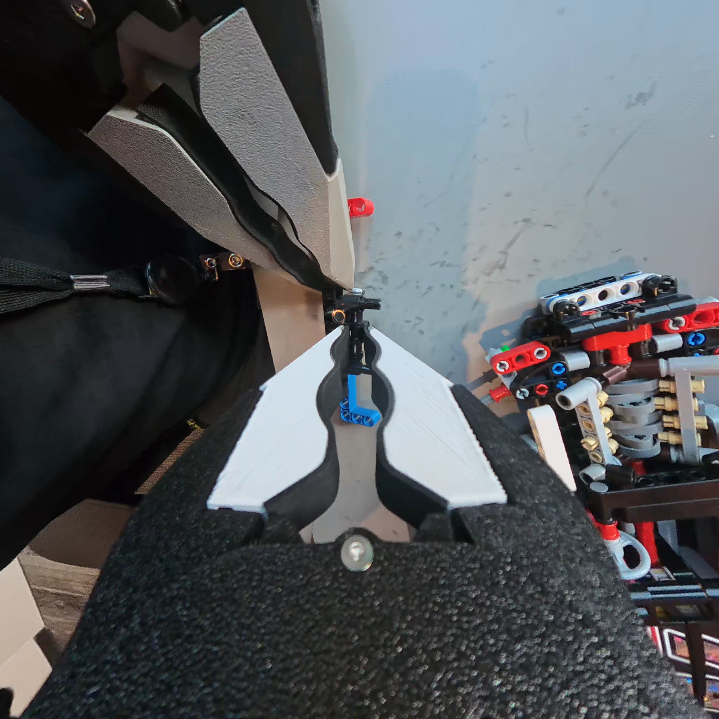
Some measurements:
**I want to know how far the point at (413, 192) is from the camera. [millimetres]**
147 millimetres

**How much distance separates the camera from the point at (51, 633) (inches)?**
71.2 inches

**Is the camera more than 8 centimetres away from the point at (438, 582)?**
no

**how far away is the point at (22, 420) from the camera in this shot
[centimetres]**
15.1 centimetres

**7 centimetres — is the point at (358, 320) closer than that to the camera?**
no

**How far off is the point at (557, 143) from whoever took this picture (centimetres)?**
13.0 centimetres

